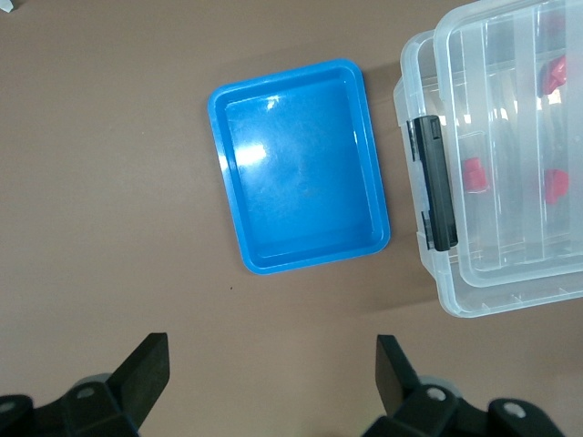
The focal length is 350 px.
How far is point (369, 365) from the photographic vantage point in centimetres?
68.0

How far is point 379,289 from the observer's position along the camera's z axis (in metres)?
0.66

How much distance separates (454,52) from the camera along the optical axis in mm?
484

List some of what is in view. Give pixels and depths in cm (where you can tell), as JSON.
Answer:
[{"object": "red block", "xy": [472, 174], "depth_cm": 61.6}, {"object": "box", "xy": [510, 273]}, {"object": "blue tray", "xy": [227, 172], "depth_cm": 61.2}]

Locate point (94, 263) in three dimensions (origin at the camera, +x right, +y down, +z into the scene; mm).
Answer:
(-380, 78, 665)

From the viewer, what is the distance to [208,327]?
0.68 metres

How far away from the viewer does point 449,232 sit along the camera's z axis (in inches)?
18.44

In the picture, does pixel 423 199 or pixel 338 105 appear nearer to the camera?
pixel 423 199

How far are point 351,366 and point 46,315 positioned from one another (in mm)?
600

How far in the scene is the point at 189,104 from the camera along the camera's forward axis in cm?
62.0

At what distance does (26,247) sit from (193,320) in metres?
0.34

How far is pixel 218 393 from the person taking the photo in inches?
27.42

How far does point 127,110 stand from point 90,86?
0.08 m

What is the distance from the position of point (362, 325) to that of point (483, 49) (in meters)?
0.50

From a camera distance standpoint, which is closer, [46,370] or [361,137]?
[361,137]

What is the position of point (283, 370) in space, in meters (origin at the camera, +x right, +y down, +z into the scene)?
(-0.021, 0.288, 0.686)

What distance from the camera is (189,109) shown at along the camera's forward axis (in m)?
0.62

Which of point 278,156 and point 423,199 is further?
point 278,156
